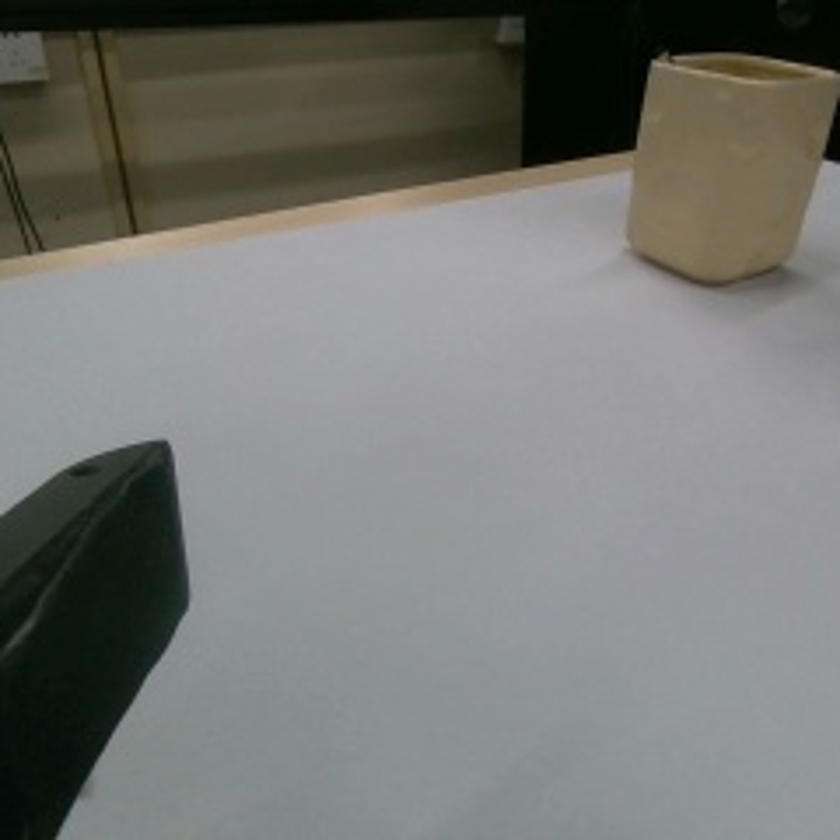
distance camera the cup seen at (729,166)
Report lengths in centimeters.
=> Depth: 38.4 cm.
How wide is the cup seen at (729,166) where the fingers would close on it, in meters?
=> It's about 0.098 m across.
